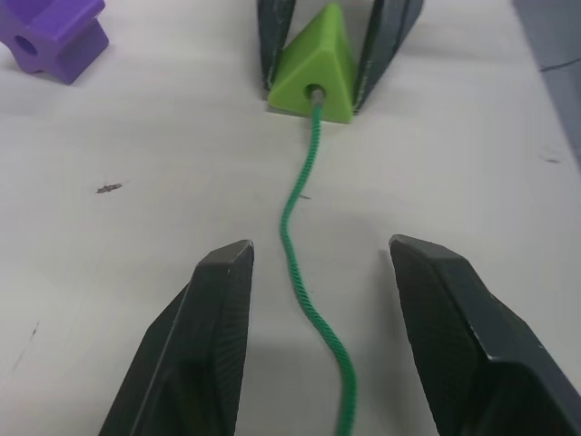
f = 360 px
the surface at (518, 324) vs the surface at (236, 94) farther: The surface at (236, 94)
the surface at (300, 347) distance from viewpoint: 88 mm
the surface at (241, 240) depth value: 93 mm
the surface at (563, 176) camera range: 123 mm
range to the surface at (402, 409): 85 mm
the surface at (496, 358) distance to camera: 56 mm
